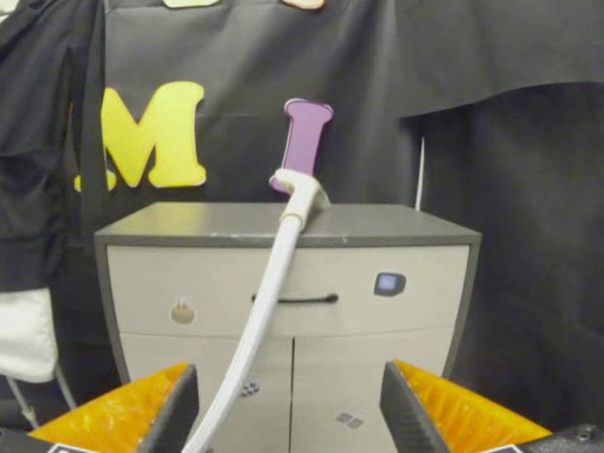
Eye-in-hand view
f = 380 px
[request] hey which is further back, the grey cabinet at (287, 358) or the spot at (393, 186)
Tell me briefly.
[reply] That would be the spot at (393, 186).
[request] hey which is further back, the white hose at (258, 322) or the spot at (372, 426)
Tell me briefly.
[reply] That would be the spot at (372, 426).
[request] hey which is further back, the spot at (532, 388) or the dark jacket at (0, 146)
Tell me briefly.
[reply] That would be the spot at (532, 388).
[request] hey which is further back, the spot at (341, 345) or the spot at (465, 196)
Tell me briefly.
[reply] That would be the spot at (465, 196).
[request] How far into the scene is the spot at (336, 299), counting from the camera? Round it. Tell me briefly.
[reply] That's 48 cm.
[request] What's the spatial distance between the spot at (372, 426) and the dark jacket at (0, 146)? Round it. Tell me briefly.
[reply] Looks like 79 cm.
